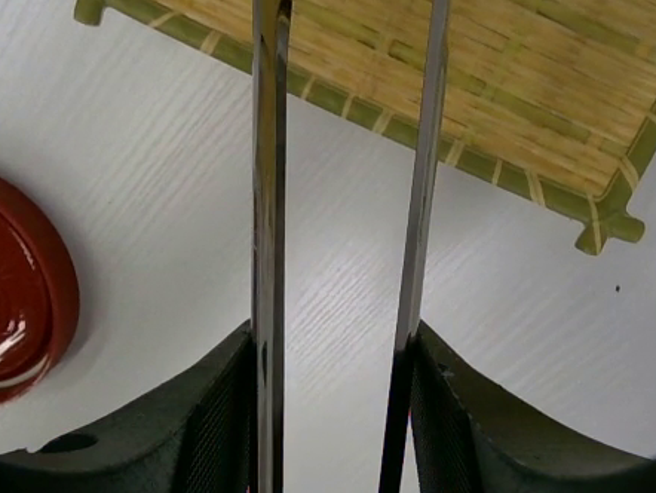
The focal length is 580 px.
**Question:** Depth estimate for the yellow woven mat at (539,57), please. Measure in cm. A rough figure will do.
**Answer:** 21 cm

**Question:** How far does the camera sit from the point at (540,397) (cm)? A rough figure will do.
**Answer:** 26 cm

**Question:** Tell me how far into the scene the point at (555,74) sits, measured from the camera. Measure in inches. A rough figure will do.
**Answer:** 8 in

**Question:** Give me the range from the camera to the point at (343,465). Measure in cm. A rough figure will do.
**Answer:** 28 cm

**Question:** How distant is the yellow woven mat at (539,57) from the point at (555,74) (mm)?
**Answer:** 9 mm

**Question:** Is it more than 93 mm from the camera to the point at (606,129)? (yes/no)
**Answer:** Yes

